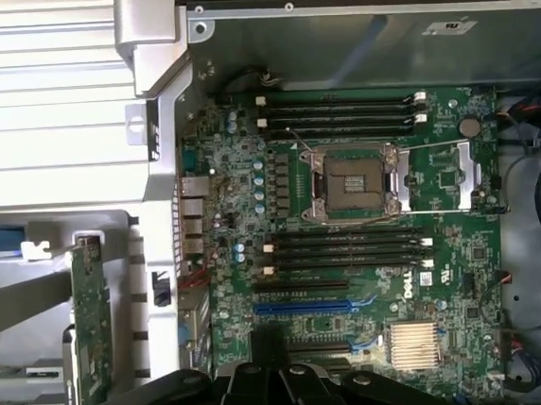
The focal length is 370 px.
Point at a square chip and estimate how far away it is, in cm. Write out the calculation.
Pixel: (355, 179)
Edges: (326, 184), (383, 182)
Size in pixels = √((383 − 326)² + (184 − 182)²) = 57 px
Physical size ≈ 5.5 cm
Depth = focal length × physical size ÷ size in pixels = 370 × 5.5 ÷ 57 = 35.7 cm
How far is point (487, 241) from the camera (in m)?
0.356
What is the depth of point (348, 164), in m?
0.354
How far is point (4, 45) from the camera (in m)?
0.377
